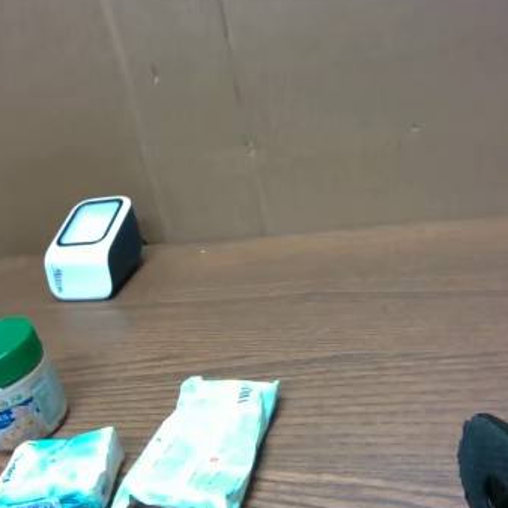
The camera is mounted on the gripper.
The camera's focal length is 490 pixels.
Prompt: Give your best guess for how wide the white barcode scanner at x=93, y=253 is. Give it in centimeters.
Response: 11.2

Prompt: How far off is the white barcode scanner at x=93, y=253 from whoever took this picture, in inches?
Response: 22.2

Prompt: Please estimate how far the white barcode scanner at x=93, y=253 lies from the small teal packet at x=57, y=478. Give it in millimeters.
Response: 303

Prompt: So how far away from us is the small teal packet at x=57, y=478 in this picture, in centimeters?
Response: 30.0

